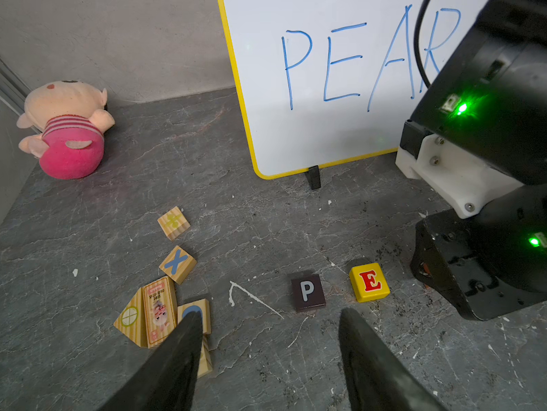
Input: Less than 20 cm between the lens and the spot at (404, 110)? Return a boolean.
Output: false
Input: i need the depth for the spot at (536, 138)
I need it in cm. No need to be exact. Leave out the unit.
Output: 9
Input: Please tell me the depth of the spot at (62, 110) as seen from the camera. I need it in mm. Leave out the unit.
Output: 343
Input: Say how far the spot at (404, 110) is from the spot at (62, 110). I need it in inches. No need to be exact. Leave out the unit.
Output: 19
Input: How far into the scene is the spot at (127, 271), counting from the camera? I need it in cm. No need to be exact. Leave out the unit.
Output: 28
